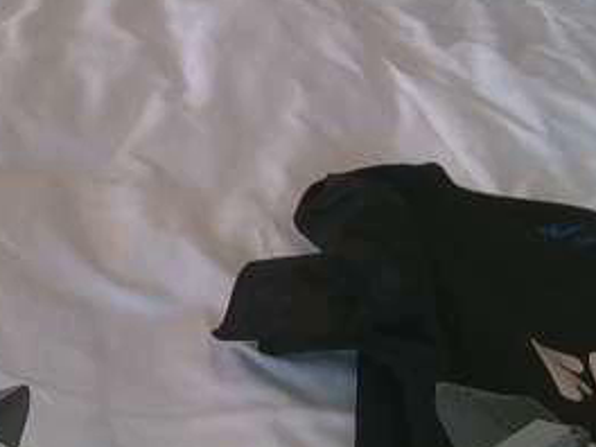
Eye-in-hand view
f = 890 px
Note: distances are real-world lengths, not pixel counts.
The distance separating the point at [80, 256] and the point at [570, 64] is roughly 72.5 centimetres.
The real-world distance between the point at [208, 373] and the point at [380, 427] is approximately 8.4 centimetres.
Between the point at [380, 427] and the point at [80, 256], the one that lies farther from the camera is the point at [80, 256].
